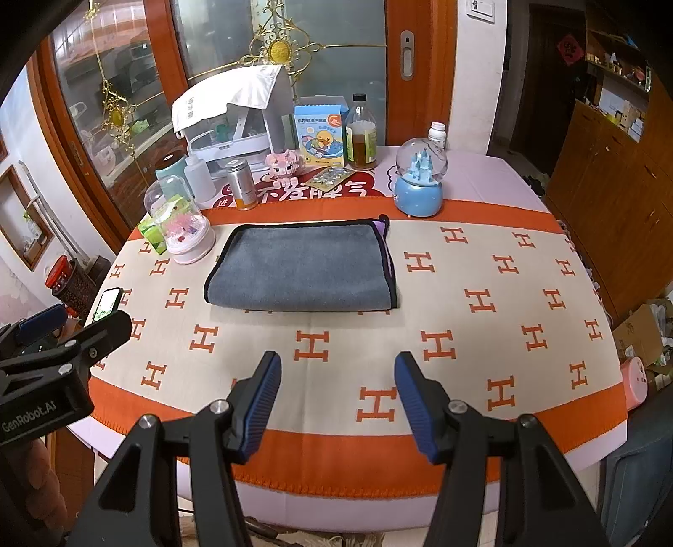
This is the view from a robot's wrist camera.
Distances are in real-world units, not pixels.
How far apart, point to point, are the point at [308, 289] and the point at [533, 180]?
270.4 cm.
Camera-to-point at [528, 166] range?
211.0 cm.
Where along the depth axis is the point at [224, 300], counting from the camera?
36.6 cm.
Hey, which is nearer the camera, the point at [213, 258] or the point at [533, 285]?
The point at [533, 285].
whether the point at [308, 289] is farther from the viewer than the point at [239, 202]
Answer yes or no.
No.
